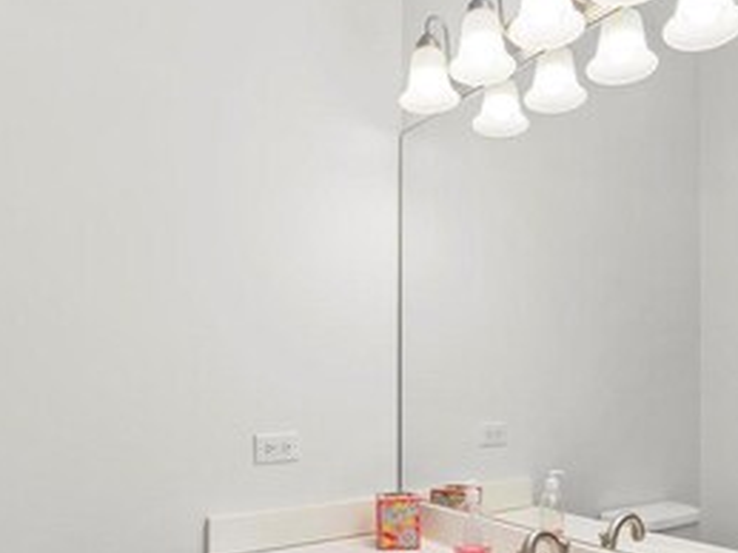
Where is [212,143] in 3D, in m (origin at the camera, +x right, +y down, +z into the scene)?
(-0.36, -0.30, 1.77)

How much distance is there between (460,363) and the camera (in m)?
1.78

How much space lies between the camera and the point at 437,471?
69.9 inches

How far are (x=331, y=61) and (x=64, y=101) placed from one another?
0.69 m

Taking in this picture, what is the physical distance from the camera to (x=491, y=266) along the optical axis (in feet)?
5.76

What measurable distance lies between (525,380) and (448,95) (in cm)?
74

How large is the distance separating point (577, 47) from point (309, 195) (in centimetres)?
75

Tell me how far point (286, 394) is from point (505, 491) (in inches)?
24.1

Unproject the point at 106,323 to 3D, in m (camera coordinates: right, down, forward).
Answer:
(-0.57, 0.12, 1.59)

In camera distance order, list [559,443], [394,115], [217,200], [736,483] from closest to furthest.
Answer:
[736,483] → [559,443] → [217,200] → [394,115]

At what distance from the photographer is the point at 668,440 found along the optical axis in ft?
4.05

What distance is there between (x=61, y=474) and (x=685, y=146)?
143 centimetres

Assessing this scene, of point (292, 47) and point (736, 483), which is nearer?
point (736, 483)

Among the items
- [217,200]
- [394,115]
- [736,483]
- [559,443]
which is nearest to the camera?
[736,483]

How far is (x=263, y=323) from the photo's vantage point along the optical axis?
5.79ft

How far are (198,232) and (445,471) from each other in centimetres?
86

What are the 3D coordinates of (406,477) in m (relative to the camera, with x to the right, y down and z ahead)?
(0.11, 0.58, 1.87)

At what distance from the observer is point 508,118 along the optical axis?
173cm

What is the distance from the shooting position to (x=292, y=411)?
1767 mm

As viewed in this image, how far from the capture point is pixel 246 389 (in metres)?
1.72

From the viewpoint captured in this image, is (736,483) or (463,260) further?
(463,260)

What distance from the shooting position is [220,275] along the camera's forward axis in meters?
1.73

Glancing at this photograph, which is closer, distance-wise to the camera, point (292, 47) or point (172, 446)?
point (172, 446)
